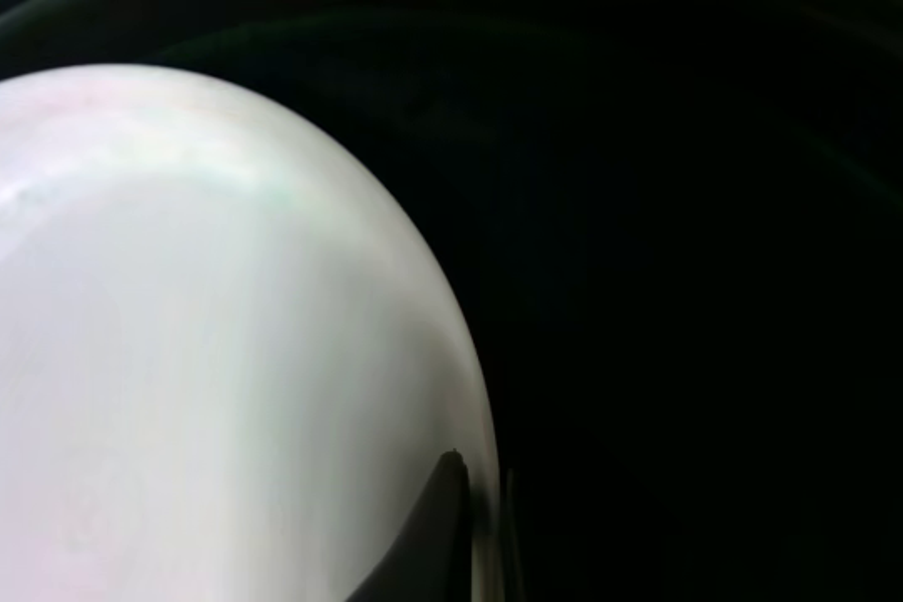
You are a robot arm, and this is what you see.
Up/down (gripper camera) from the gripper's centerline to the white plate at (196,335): up
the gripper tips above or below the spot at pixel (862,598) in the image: above
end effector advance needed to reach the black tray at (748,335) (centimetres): 1.5
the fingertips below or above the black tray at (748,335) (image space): below
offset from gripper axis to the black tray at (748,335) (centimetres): 5.0 to the right / 2.4 up
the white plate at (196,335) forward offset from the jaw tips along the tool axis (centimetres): 3.2
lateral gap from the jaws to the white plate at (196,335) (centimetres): 6.1 to the left
